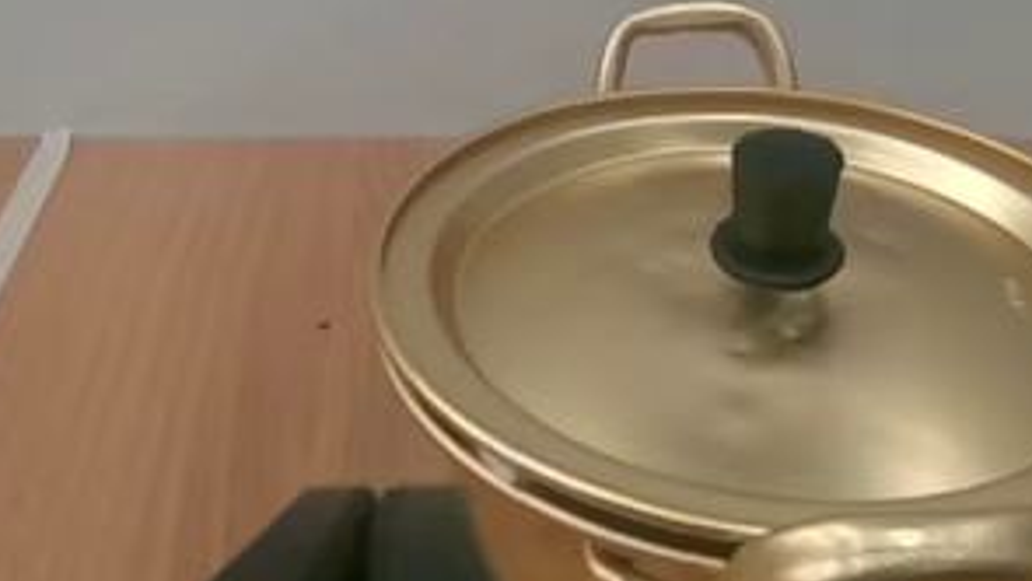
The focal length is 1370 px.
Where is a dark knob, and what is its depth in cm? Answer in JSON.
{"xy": [774, 243], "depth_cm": 27.8}
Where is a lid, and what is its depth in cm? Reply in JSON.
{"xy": [736, 313], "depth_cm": 27.3}
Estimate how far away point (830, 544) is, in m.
0.200
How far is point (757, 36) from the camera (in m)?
0.369
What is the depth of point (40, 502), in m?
0.329
